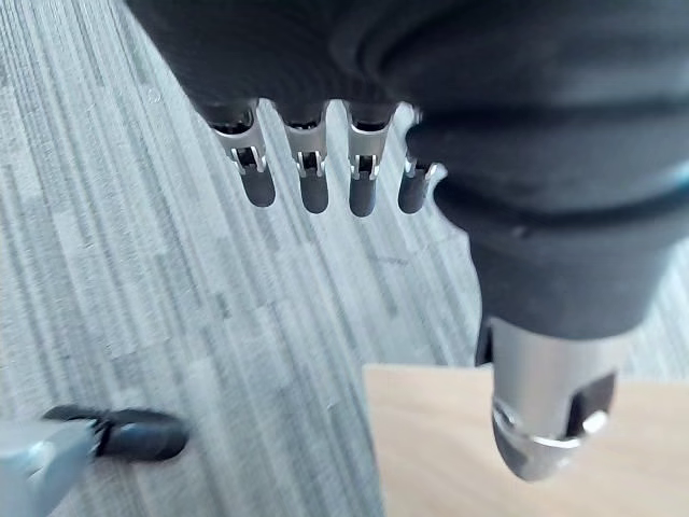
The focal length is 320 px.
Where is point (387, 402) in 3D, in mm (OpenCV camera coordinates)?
(53, 220, 538)

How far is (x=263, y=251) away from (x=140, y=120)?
0.317m

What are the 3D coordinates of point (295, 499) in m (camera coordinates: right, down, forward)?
(-0.102, 0.395, 0.561)

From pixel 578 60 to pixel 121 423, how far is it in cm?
60.5

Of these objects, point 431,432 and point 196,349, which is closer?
point 431,432

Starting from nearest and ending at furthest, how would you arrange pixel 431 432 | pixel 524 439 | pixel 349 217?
1. pixel 524 439
2. pixel 431 432
3. pixel 349 217

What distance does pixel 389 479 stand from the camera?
0.552 metres

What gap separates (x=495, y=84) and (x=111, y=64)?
0.795 m

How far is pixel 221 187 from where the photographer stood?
2.057ft

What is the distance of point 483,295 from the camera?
5.8 cm

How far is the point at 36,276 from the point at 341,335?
1.628 ft

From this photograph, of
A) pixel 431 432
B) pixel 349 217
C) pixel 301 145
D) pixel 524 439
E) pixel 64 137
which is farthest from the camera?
pixel 349 217

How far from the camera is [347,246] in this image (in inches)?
28.49

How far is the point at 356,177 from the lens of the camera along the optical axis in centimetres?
15.8

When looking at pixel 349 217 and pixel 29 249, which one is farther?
pixel 349 217

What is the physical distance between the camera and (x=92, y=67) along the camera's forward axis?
57.5cm

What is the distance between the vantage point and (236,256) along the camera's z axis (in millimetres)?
611

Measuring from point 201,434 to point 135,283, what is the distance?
265 mm

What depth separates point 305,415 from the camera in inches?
23.64

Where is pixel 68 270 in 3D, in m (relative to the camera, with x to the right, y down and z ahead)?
(-0.433, 0.004, 0.493)

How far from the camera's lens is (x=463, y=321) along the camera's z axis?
82.4 centimetres

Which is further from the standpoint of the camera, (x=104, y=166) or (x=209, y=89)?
(x=104, y=166)

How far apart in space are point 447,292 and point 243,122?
2.538 ft
